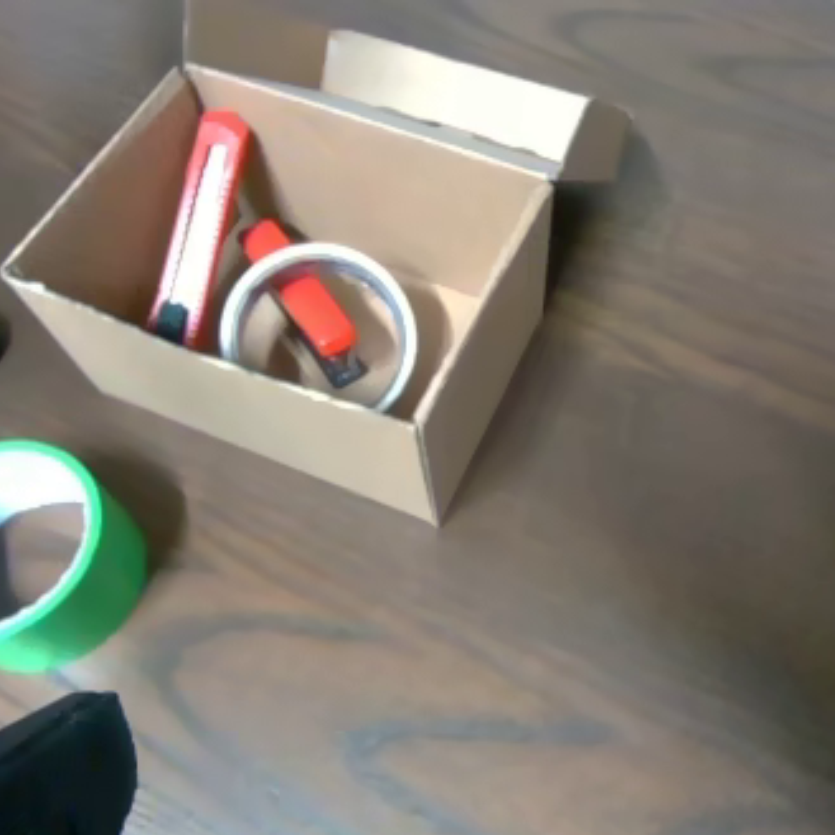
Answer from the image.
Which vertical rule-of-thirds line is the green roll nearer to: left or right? left
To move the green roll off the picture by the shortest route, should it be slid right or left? left
